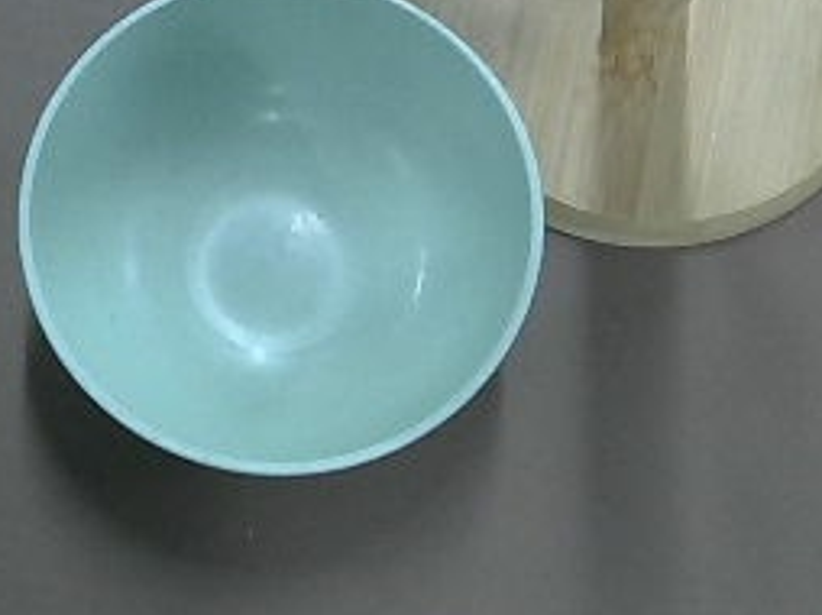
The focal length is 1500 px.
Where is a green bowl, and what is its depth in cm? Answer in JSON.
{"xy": [283, 205], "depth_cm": 43.1}
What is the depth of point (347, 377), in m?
0.411
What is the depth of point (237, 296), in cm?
42.6
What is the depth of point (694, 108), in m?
0.434
